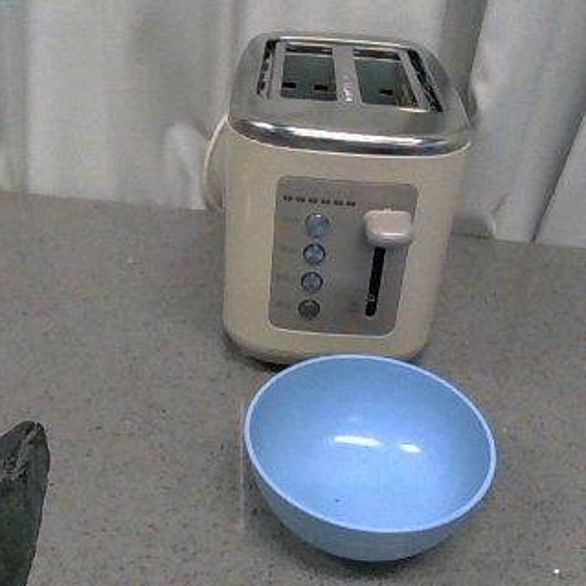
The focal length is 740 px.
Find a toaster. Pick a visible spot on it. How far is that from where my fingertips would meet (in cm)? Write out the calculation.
Where the fingertips would meet: pixel (351, 448), depth ≈ 10.2 cm
Toaster: pixel (344, 135), depth ≈ 42.4 cm
Ahead = object depth - fingertip depth = 42.4 - 10.2 = 32.2 cm
Right of the fingertips ≈ 2.9 cm
Down from the fingertips ≈ -12.3 cm
Distance = √(ahead² + right² + down²) = √(32.2² + 2.9² + (-12.3)²) = 34.6 cm
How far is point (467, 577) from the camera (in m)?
0.386
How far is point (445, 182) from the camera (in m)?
0.443
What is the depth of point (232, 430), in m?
0.473
